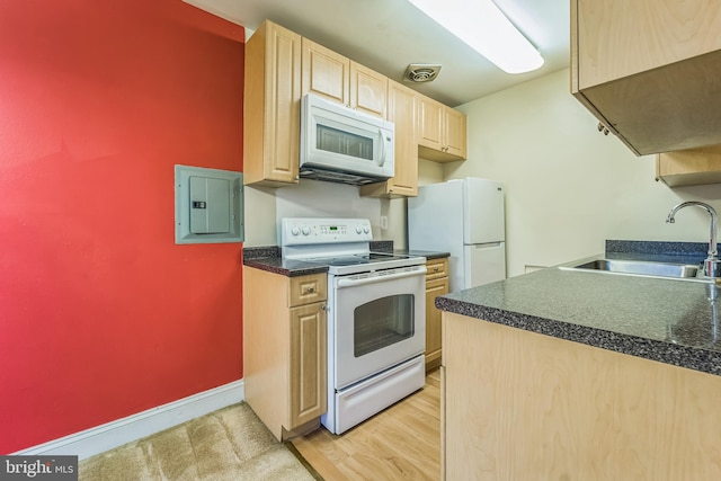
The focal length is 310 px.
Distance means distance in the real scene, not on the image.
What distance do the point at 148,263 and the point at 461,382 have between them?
1.71 metres

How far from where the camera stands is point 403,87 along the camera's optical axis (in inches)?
102

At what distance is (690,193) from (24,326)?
12.6 ft

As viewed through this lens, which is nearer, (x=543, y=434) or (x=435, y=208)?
(x=543, y=434)

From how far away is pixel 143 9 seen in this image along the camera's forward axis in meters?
1.71

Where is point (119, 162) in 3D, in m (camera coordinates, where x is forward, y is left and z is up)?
(1.64, 1.26, 0.41)

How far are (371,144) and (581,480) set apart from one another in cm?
198

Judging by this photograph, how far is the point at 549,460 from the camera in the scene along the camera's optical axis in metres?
0.70

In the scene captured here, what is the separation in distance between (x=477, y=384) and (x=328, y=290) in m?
1.03

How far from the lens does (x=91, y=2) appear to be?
1.56 metres

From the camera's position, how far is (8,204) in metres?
1.38

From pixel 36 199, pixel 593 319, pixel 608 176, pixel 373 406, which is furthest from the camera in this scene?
pixel 608 176

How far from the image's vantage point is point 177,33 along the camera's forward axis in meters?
1.81

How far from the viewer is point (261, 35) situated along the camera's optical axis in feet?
6.09

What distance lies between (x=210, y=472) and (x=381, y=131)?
218cm

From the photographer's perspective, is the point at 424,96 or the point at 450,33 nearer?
the point at 450,33

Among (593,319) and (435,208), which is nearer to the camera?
(593,319)

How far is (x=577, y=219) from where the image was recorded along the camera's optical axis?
2.54 m

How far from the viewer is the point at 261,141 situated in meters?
1.85

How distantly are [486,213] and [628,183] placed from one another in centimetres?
99

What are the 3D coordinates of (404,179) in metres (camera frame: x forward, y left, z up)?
(2.60, -0.37, 0.51)

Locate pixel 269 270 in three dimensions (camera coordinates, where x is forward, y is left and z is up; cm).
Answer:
(174, 50, -17)

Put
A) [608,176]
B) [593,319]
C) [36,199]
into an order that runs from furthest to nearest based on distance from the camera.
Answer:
[608,176] → [36,199] → [593,319]
